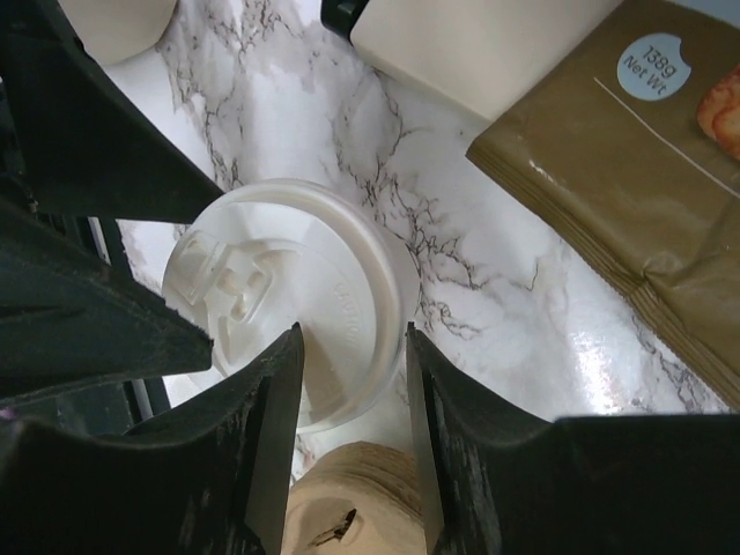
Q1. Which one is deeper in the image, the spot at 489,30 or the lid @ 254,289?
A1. the spot at 489,30

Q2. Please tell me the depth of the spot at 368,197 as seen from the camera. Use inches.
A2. 10 in

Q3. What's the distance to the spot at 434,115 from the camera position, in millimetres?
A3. 250 mm

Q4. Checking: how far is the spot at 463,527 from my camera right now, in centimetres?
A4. 7 cm

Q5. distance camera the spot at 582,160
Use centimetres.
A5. 19 cm

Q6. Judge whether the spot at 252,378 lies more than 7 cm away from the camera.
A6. yes

